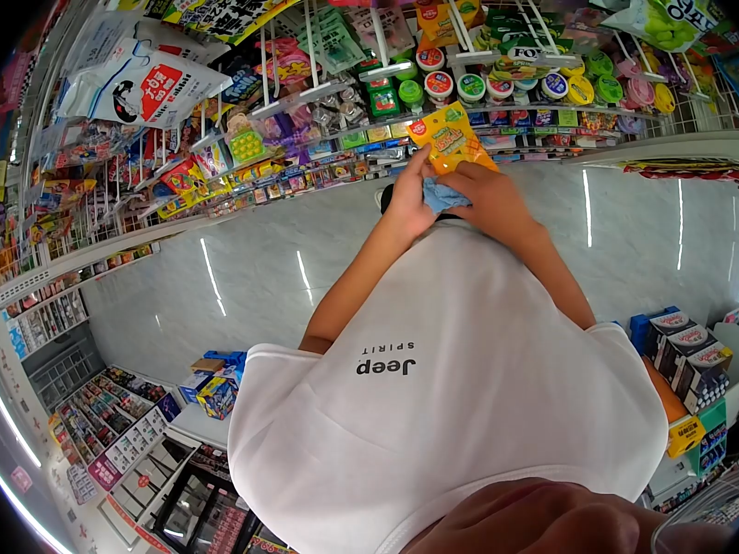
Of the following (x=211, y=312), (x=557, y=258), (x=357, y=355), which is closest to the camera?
(x=357, y=355)

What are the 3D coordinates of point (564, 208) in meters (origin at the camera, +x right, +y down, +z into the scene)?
(0.973, -0.350, 1.146)

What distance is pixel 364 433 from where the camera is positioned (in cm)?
18.7

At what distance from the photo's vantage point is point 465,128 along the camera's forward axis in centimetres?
37.0

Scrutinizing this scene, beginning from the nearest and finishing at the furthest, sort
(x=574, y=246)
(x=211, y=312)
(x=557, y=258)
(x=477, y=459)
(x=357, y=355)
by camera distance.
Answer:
1. (x=477, y=459)
2. (x=357, y=355)
3. (x=557, y=258)
4. (x=574, y=246)
5. (x=211, y=312)

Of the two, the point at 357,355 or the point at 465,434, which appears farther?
the point at 357,355

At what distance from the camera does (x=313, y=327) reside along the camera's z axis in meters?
0.43

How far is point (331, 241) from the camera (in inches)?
61.80

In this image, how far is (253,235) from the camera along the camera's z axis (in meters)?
1.73

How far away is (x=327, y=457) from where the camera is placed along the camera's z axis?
177 millimetres

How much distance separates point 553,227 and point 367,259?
128.8 cm

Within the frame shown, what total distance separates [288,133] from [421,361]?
0.55 meters

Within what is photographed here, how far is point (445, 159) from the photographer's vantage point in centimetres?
39.0

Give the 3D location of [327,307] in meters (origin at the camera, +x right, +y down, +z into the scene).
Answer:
(-0.064, 0.047, 0.428)

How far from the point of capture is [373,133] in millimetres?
680

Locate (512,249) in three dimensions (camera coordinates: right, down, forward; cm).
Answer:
(20.0, -3.9, 36.1)

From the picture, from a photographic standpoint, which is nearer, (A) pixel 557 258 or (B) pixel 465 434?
(B) pixel 465 434

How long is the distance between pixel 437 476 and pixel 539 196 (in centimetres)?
148.8

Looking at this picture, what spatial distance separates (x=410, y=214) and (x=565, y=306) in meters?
0.27

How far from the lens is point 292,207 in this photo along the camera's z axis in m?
1.53

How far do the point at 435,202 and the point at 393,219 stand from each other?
64 mm

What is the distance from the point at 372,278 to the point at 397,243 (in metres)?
0.06
